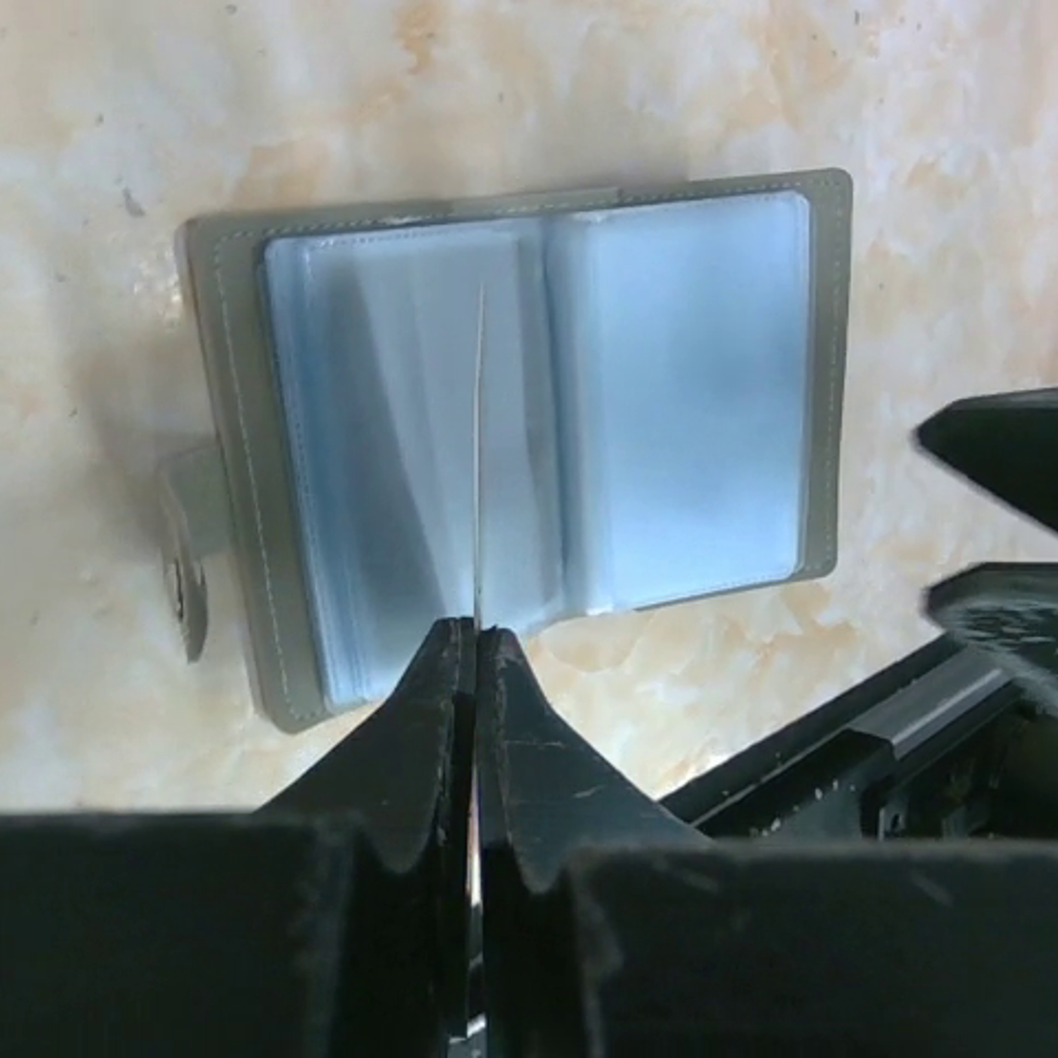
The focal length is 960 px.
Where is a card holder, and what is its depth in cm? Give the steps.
Position in the image: (653, 296)
Edges: (495, 202), (527, 628)
Span in the image = √((527 − 495)² + (628 − 202)²) = 427 px
Actual span ≈ 9.7 cm
Depth = focal length × actual span / span in the image = 960 × 9.7 / 427 = 21.8 cm
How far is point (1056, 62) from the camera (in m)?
0.36
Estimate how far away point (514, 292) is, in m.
0.21
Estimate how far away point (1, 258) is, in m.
0.16
